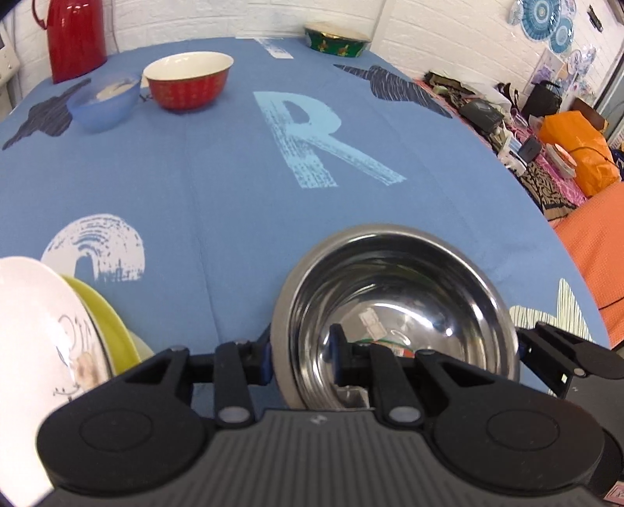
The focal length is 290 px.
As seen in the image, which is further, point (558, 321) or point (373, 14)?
point (373, 14)

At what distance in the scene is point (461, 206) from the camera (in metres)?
0.287

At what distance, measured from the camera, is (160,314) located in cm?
15.8

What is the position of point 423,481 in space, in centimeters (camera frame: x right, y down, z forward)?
(1.9, 4.1, 3.9)

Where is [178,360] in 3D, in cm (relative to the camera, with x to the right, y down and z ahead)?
(-4.7, 3.3, 8.2)

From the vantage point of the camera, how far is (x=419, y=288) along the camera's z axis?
0.602ft

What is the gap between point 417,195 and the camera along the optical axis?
10.94 inches

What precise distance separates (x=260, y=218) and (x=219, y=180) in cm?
5.6

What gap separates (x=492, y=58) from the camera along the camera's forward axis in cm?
76.0

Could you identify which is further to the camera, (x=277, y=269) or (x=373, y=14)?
(x=373, y=14)

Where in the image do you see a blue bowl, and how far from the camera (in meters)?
(105,103), 0.213 meters

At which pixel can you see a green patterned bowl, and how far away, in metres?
(337,39), 0.485 metres

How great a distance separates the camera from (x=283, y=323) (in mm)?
125

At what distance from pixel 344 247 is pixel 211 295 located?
8.9 cm

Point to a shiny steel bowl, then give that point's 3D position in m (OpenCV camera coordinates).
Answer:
[397,304], at (0.049, 0.030, 0.185)

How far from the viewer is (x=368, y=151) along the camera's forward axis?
303 mm

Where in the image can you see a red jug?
(76, 37)

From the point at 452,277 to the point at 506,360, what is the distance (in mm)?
65

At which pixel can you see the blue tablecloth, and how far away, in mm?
(233, 175), 237 mm

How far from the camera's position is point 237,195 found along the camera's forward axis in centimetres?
22.6

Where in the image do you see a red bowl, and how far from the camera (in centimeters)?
(187, 84), 23.8 centimeters

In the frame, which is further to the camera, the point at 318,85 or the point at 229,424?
the point at 318,85

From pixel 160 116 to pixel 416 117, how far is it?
14.31 inches
